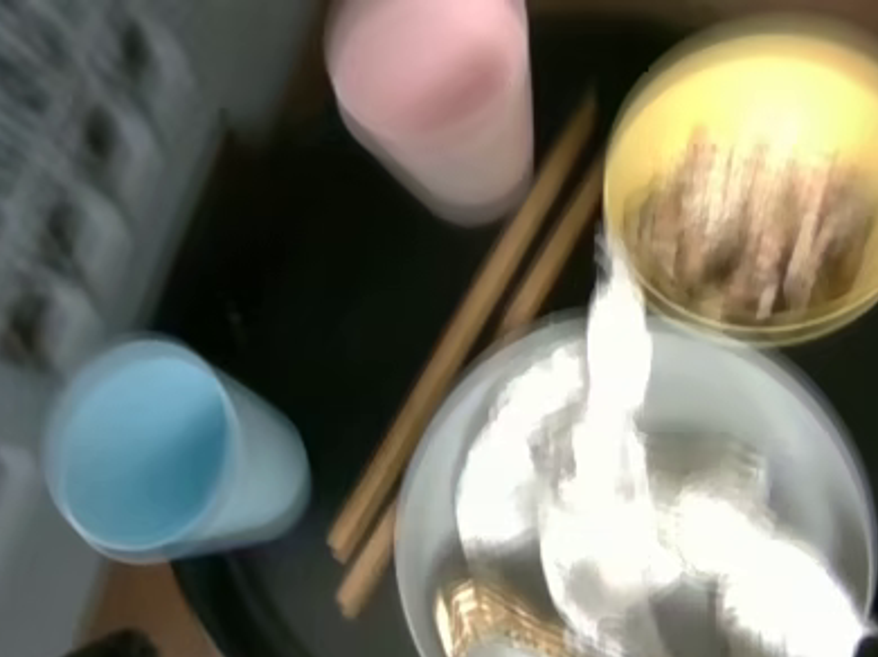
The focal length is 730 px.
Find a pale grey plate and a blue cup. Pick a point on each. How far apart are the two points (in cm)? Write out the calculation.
Pale grey plate: pixel (422, 507), depth ≈ 32.1 cm
Blue cup: pixel (154, 451), depth ≈ 30.1 cm
Gap in the image plane ≈ 11.2 cm
Depth gap = 32.1 - 30.1 = 2.0 cm
Straight-line distance = √(gap in the image plane² + depth gap²) = √(11.2² + 2.0²) = 11.4 cm
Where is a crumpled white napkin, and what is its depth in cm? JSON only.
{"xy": [617, 487], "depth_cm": 31.2}
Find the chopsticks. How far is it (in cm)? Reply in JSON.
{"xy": [458, 338], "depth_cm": 34.0}
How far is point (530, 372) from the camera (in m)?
0.32
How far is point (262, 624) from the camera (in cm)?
33.4
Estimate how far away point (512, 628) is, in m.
0.31
